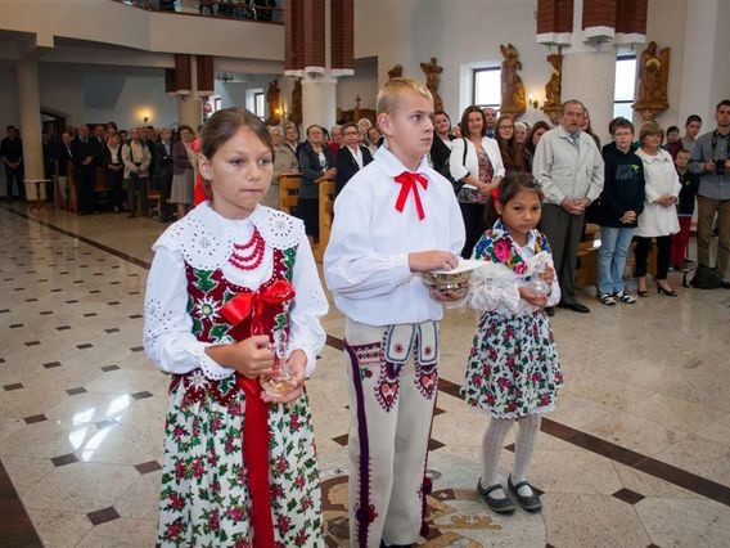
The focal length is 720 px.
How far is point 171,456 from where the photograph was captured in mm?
1836

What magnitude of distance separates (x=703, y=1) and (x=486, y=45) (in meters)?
4.36

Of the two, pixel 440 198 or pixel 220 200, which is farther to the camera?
pixel 440 198

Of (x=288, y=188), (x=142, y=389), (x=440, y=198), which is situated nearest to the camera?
(x=440, y=198)

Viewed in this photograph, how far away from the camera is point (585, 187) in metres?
6.15

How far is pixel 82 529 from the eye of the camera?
281 cm

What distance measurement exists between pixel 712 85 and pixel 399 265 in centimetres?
1062

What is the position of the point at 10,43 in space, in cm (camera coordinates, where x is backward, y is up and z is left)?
(-1538, 491, 754)

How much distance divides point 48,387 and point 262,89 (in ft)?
64.2

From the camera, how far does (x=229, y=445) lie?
5.88 ft

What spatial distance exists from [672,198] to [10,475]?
5.75 m

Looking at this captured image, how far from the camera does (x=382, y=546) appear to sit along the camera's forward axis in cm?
255

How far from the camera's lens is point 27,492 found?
3.12 m

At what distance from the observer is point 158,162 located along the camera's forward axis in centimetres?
1343

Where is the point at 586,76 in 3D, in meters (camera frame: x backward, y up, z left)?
(-8.24, 2.26, -2.54)

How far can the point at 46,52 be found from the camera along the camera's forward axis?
1507 cm

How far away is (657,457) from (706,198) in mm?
4545

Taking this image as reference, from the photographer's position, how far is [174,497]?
1843 millimetres

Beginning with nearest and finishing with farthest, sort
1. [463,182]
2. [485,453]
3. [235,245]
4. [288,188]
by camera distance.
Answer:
[235,245] < [485,453] < [463,182] < [288,188]

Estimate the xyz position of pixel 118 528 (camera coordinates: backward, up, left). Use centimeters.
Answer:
(-282, -99, 96)

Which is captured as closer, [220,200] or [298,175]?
[220,200]

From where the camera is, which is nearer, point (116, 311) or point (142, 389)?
point (142, 389)

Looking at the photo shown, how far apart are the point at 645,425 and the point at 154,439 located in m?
2.54
